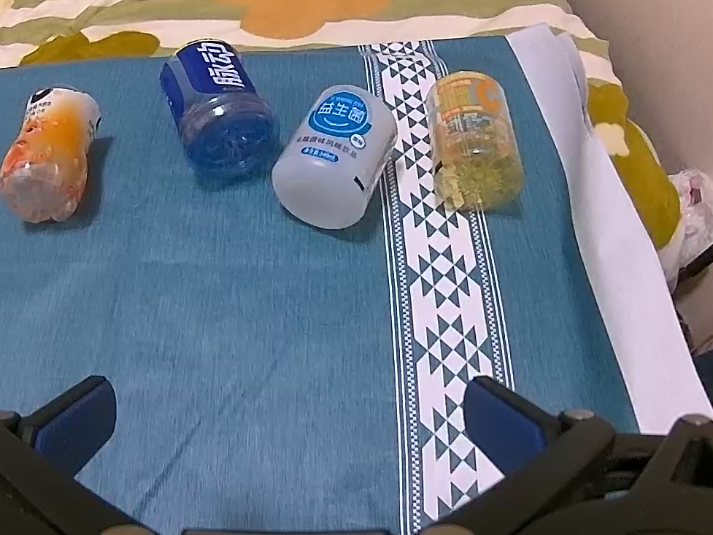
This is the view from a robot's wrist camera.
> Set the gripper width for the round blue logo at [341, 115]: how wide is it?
3.7 cm.
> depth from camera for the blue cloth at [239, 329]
31.3 cm.
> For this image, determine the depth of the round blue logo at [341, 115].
32.1 cm.
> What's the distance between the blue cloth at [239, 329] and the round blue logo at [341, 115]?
14.1 cm.
